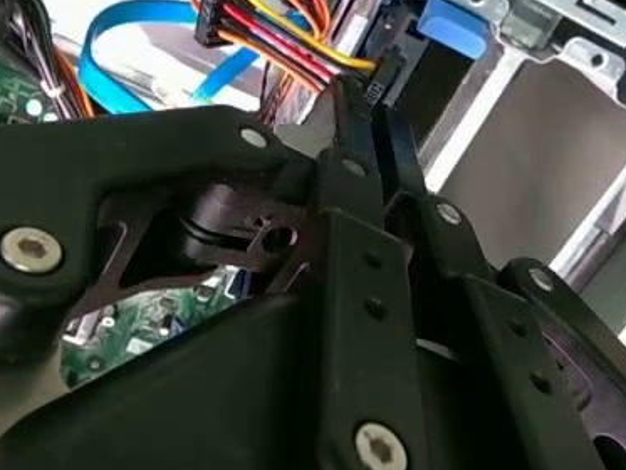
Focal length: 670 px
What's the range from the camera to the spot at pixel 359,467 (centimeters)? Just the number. 6.5
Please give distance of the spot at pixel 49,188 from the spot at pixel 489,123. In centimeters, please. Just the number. 26.3
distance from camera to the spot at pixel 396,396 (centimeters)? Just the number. 7.5
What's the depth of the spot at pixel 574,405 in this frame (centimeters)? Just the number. 8.9
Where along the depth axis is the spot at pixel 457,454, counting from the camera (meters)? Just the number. 0.083
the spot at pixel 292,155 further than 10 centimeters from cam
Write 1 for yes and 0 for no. 1
